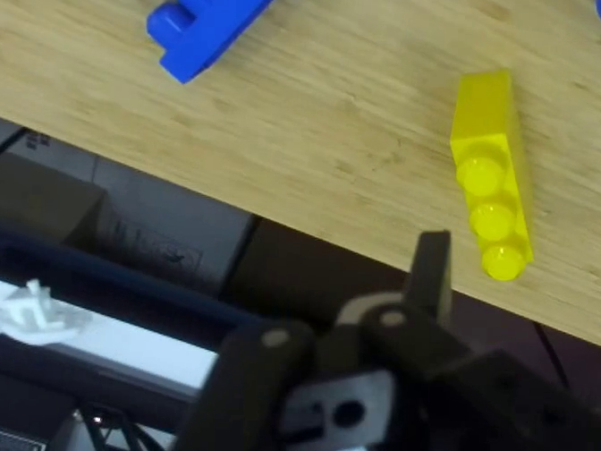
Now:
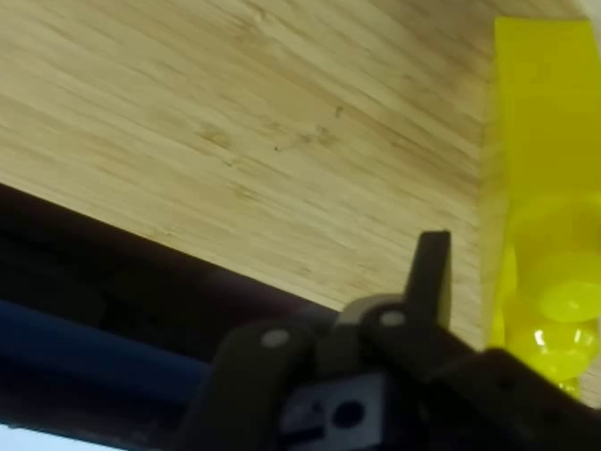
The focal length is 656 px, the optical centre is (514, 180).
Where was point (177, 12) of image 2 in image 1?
[317, 103]
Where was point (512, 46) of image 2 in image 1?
[465, 87]
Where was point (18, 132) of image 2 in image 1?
[254, 180]
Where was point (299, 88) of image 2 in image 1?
[377, 132]
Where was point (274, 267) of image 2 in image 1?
[387, 250]
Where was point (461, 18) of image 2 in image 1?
[445, 80]
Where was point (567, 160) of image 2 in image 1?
[475, 127]
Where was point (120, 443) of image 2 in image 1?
hidden
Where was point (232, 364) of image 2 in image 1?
on the gripper
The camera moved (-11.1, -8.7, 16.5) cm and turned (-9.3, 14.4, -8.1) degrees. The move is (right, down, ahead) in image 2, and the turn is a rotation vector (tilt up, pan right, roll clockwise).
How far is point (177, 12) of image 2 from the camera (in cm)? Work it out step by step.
Same point in image 1: (317, 103)
Lens distortion: small
Corrected for the turn = (317, 103) rotated by (9.3, -14.4, 8.1) degrees = (130, -69)
Shift in y = -69 - 12 = -81 px
Pixels from centre = -69 - 180 = -249 px
Depth = (focal length * move down - pixels from centre * move ahead) / shift = (656 * (-8.7) - (-249) * 16.5) / (-81) = (-5707.2 - (-4108.5)) / (-81) = -1598.7 / (-81) = 19.7 cm
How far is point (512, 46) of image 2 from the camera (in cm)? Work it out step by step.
Same point in image 1: (465, 87)
Lens distortion: small
Corrected for the turn = (465, 87) rotated by (9.3, -14.4, 8.1) degrees = (310, -52)
Shift in x = 310 - 512 = -202 px
Pixels from centre = 310 - 514 = -204 px
Depth = (focal length * move right - pixels from centre * move ahead) / shift = (656 * (-11.1) - (-204) * 16.5) / (-202) = (-7281.6 - (-3366)) / (-202) = -3915.6 / (-202) = 19.4 cm
